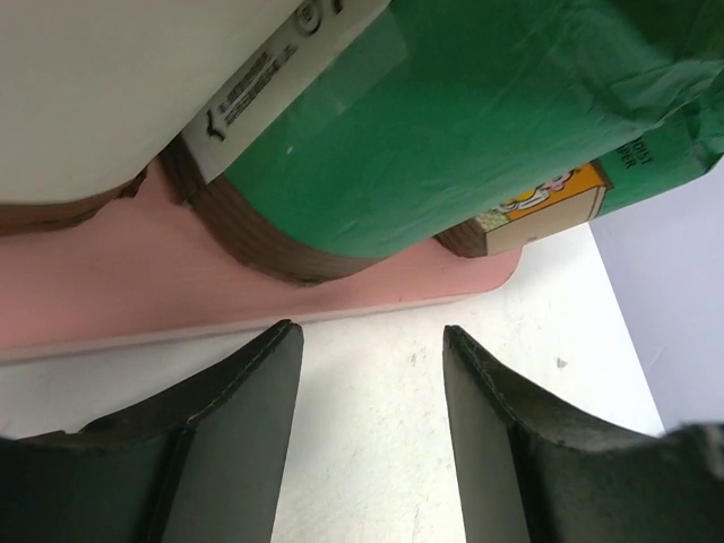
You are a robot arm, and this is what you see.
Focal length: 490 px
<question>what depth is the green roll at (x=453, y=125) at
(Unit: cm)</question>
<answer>10.2 centimetres</answer>
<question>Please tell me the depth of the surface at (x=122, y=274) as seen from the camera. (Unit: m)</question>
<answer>0.138 metres</answer>
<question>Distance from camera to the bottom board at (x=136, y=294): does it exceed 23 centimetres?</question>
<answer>no</answer>
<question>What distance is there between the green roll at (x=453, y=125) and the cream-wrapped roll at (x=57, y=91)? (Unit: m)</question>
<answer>0.071 metres</answer>
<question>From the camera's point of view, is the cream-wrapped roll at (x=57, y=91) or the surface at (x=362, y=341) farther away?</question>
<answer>the surface at (x=362, y=341)</answer>
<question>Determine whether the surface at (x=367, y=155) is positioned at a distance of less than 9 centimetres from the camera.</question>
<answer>no</answer>
